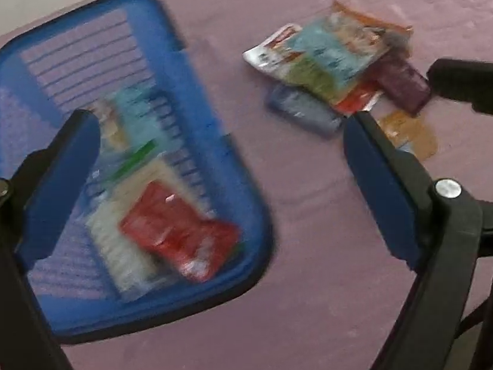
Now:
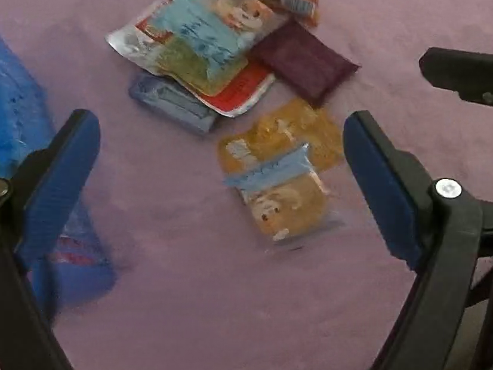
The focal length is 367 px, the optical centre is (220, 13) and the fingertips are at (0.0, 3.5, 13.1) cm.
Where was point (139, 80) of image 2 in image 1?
[274, 89]
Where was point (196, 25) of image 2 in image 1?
[324, 49]
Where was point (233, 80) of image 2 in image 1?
[350, 93]
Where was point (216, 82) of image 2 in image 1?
[340, 94]
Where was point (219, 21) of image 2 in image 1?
[342, 46]
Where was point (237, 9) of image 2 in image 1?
[355, 38]
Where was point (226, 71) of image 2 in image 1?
[348, 86]
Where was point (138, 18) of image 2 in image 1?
[268, 39]
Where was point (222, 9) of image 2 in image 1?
[344, 38]
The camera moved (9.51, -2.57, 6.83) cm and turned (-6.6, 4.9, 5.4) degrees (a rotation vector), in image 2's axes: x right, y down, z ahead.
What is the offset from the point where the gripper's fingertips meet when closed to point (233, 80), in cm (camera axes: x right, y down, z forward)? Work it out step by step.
Match in image 1: (350, 93)
Lens distortion: too large to triangulate
Estimated depth ≈ 28.9 cm
Right of the camera = (x − centre x) × depth ÷ focal length = (233 − 220) × 28.9 ÷ 367 = 1.0 cm
Down from the camera = (y − centre y) × depth ÷ focal length = (80 − 13) × 28.9 ÷ 367 = 5.3 cm
Offset = (right, down, depth) − fingertips = (1.0, 5.3, 28.9) − (0.0, 3.5, 13.1) = (1.0, 1.8, 15.8) cm
Between the fingers? no
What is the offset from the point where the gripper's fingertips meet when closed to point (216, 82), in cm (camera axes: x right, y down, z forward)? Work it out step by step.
Match in image 1: (340, 94)
Lens distortion: too large to triangulate
Estimated depth ≈ 28.1 cm
Right of the camera ≈ -0.2 cm
Down from the camera ≈ 5.4 cm
Offset = (right, down, depth) − fingertips = (-0.2, 5.4, 28.1) − (0.0, 3.5, 13.1) = (-0.2, 1.9, 15.0) cm
Between the fingers? no
